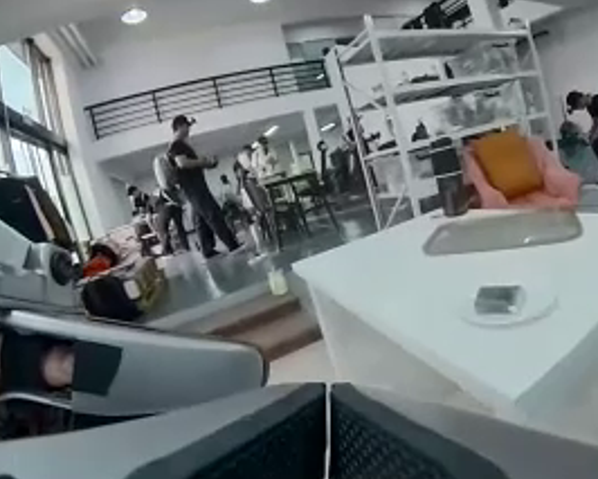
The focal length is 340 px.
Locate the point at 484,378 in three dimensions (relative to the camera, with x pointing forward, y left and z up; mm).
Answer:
(327, -200, -156)

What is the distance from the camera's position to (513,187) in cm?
203.7

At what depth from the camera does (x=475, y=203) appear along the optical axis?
7.815 feet

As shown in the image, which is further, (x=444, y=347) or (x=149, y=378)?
(x=444, y=347)

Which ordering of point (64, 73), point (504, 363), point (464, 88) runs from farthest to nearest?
1. point (64, 73)
2. point (464, 88)
3. point (504, 363)

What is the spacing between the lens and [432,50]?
2733 millimetres

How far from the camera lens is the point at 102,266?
8.960 feet

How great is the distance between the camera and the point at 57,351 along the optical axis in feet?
0.418

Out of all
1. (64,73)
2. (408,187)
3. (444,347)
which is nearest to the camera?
(444,347)

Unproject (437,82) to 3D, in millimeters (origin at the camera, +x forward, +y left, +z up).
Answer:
(2333, -1060, 1222)

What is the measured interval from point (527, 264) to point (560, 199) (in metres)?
1.785

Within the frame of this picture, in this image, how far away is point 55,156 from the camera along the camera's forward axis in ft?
17.742

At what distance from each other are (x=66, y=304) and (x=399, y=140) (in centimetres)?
237.1

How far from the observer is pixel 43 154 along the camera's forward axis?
4896 millimetres

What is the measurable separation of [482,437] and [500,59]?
3.442 m

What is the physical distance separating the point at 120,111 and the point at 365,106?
5.851m

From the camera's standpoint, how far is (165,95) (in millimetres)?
6318

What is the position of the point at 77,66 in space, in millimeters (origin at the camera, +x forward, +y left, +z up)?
(6086, 4767, 3564)

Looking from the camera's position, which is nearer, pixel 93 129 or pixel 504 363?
pixel 504 363

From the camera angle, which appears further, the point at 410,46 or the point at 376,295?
the point at 410,46

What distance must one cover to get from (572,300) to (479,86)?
3019 millimetres

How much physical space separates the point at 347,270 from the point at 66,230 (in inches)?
135.50

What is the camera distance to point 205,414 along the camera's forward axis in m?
0.085
